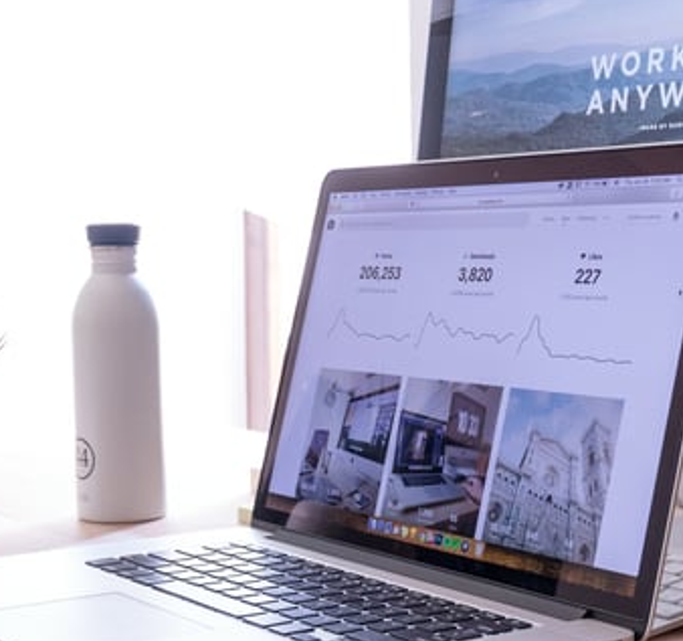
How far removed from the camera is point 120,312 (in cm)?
105

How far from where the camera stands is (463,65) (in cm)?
113

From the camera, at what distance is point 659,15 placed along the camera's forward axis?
1.00 metres

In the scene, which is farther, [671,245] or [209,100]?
[209,100]

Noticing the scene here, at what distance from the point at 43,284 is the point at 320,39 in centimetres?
59

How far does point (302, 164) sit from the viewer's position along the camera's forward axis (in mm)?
2340

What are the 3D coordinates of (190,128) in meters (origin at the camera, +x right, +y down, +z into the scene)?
(-0.25, -0.32, 2.45)

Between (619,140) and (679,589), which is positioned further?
(619,140)

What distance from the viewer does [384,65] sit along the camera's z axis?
220 cm

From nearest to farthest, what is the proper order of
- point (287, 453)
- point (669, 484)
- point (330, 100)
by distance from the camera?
point (669, 484) → point (287, 453) → point (330, 100)

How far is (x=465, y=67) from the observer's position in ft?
3.71

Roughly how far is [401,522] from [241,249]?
5.38ft

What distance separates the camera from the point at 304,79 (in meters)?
2.36

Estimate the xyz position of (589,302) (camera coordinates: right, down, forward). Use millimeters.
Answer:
(133, -10, 781)

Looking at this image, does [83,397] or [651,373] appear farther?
[83,397]

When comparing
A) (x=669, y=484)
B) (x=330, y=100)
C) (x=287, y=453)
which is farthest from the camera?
(x=330, y=100)

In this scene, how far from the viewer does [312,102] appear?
2.35m

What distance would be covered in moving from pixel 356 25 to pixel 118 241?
1276mm

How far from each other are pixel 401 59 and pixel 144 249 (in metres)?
0.56

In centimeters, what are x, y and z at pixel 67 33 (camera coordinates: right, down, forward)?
(-44, -46, 237)

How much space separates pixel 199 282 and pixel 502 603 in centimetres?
174

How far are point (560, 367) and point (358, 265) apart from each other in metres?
0.21

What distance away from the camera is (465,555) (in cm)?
79
